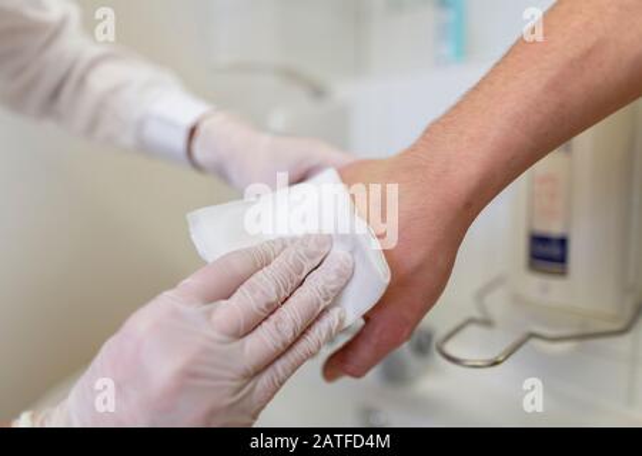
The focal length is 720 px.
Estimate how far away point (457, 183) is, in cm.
37.0
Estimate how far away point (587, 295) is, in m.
0.479
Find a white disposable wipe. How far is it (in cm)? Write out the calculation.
Position in the image: (297, 221)
Edge pixels: (189, 214), (384, 257)
Apparent size = √((384 − 189)² + (257 − 214)²) = 200 px
True size ≈ 10.6 cm
Distance = focal length × true size ÷ apparent size = 720 × 10.6 ÷ 200 = 38.2 cm
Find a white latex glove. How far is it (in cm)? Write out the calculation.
Position in the image: (217, 341)
Edge pixels: (34, 423), (351, 264)
Apparent size = √((351 − 34)² + (423 − 264)²) = 355 px
True size ≈ 17.0 cm
Distance = focal length × true size ÷ apparent size = 720 × 17.0 ÷ 355 = 34.5 cm
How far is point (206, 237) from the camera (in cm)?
38.0
